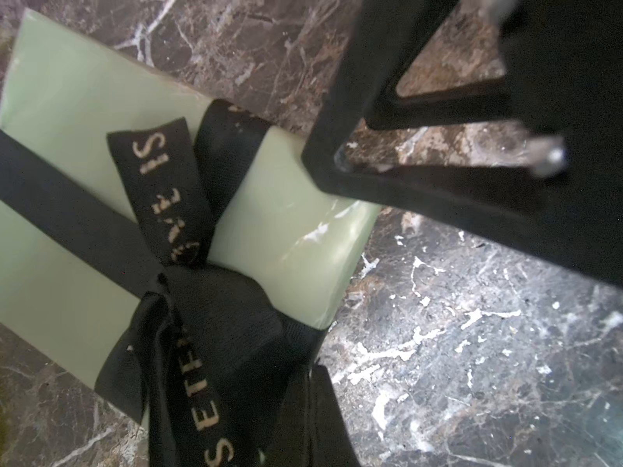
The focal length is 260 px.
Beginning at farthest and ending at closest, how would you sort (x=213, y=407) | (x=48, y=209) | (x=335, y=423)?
(x=48, y=209), (x=213, y=407), (x=335, y=423)

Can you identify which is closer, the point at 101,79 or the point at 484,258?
the point at 101,79

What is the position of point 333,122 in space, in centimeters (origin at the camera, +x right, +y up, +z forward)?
(0.6, 2.7, 6.9)

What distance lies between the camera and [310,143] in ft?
0.259

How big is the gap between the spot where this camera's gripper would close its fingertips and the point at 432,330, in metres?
0.089

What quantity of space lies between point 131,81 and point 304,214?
0.283 ft

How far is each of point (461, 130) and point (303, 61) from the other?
9.7 cm

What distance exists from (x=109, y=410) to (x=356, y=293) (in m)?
0.197

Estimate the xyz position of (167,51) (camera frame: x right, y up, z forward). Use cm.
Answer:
(-9.4, 11.1, 16.9)

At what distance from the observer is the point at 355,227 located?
0.290ft

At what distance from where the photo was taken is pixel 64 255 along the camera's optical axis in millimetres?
109

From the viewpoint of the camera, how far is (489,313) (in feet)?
0.476

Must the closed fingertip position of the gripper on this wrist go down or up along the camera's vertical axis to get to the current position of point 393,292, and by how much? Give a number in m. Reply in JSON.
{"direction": "up", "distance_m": 0.018}

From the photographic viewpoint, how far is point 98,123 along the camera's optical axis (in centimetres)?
10.5

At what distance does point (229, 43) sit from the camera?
162 mm

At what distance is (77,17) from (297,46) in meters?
0.160

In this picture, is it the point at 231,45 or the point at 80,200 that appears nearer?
the point at 80,200

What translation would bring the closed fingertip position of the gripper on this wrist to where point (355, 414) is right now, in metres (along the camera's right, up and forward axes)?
(0.028, -0.053, 0.064)

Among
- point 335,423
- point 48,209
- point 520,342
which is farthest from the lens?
point 520,342

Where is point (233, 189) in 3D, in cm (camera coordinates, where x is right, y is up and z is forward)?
(-2.8, 1.5, 9.3)

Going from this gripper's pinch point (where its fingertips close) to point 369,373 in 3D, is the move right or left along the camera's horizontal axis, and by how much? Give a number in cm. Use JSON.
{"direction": "right", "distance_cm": 3.6}

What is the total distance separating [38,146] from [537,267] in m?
0.245

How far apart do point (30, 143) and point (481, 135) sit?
21.5 cm

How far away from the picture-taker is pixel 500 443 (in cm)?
14.7

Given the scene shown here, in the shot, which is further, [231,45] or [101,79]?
[231,45]

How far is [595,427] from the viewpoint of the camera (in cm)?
14.0

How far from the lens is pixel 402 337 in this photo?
153 millimetres
